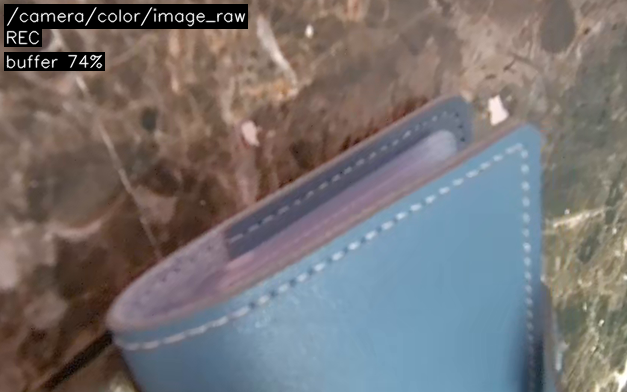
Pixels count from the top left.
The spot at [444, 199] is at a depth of three inches.
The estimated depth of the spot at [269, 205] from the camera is three inches.
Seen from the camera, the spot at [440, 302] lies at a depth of three inches.
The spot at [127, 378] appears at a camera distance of three inches.
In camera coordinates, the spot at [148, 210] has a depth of three inches.
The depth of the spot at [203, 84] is three inches.
